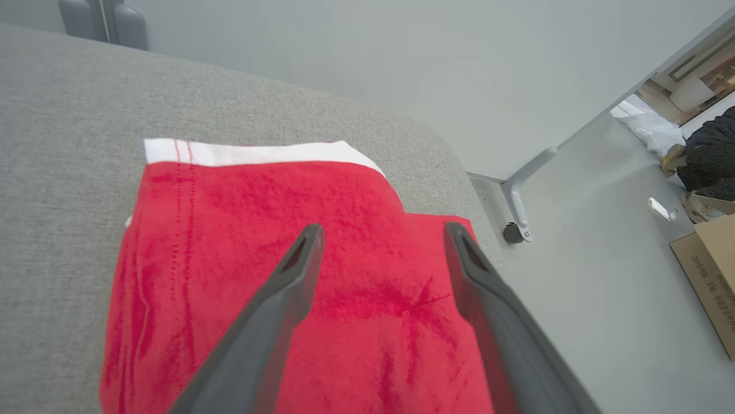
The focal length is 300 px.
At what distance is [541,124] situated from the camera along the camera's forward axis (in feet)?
2.51

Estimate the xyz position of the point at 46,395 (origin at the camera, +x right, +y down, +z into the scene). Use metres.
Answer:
(-0.134, 0.078, 0.118)

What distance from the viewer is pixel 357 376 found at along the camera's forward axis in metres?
0.13

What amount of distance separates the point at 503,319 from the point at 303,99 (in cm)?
28.3

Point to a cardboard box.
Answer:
(724, 276)

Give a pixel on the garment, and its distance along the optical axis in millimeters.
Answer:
[225, 245], 126 millimeters

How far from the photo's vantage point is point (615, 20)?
0.54m

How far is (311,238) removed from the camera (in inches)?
3.85

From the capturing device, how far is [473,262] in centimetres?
8.8

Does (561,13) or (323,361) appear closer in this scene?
(323,361)

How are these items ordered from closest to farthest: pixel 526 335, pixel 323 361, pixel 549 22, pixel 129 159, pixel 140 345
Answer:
pixel 526 335, pixel 140 345, pixel 323 361, pixel 129 159, pixel 549 22

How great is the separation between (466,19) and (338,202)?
529 millimetres

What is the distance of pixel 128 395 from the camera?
95 mm

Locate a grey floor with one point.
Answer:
[593,294]

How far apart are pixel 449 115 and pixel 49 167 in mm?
684

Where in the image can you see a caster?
[519,227]

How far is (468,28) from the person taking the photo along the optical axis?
1.756 feet

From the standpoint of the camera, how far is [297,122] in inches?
10.72

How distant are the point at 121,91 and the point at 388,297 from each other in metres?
0.24

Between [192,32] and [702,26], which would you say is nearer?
[192,32]

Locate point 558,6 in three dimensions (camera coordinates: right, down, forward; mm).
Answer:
(335, -352, 511)
